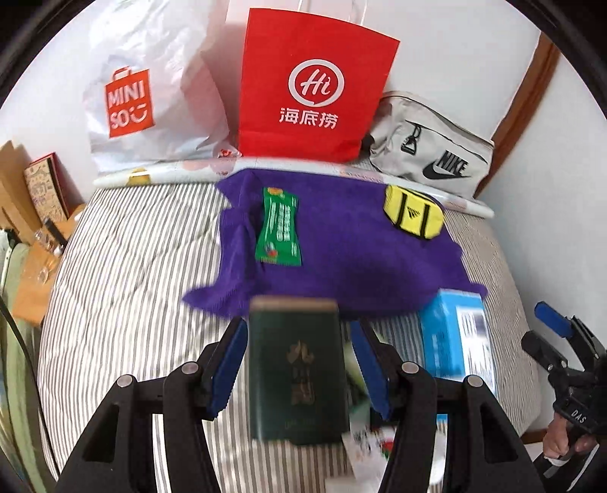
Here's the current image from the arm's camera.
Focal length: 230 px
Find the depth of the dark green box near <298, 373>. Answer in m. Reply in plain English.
In camera coordinates, the dark green box near <298, 373> has a depth of 0.163 m.

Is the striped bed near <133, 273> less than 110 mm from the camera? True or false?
False

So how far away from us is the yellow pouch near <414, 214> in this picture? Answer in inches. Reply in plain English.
The camera is separated from the yellow pouch near <414, 214> by 13.8 in.

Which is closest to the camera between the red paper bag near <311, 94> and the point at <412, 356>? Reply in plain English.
Checking the red paper bag near <311, 94> against the point at <412, 356>, the one with less depth is the point at <412, 356>.

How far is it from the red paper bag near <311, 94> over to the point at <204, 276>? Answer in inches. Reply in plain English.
Measured in 3D, the distance from the red paper bag near <311, 94> to the point at <204, 276> is 12.1 in.

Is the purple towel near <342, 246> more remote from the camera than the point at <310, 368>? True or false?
True

